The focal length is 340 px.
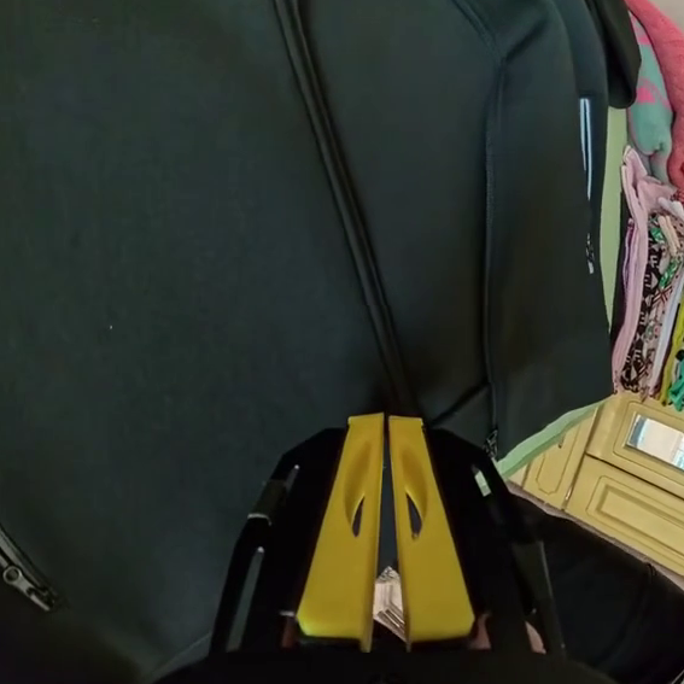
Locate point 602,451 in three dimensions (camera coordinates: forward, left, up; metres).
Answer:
(0.990, -0.989, -0.367)

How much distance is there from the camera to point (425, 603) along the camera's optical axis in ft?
0.17

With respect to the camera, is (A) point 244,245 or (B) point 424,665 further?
(A) point 244,245

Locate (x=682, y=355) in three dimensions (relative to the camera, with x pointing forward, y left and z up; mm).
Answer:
(345, -500, 18)

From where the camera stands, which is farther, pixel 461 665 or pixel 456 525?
pixel 456 525

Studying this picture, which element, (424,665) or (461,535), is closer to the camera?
(424,665)

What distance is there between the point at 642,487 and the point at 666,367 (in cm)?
92.3

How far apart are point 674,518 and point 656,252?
1.13m

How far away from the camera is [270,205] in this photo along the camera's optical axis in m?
0.11

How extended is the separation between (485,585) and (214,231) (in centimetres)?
12.3

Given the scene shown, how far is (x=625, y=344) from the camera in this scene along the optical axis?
16.19 inches

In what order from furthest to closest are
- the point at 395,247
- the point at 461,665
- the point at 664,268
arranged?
the point at 664,268, the point at 395,247, the point at 461,665

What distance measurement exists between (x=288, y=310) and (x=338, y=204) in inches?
1.74

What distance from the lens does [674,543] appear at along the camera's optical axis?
0.71 m

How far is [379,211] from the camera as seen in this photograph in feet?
0.45

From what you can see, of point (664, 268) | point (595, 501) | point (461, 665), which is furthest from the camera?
point (595, 501)

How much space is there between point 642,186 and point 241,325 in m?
0.58

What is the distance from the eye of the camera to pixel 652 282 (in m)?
0.38

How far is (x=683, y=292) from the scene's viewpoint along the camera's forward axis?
13.50 inches

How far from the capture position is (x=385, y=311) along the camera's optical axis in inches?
5.78

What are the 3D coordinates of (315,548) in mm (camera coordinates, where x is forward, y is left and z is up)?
(68, 7, -47)

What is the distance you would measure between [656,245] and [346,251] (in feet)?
1.71

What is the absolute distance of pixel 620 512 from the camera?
2.977 ft
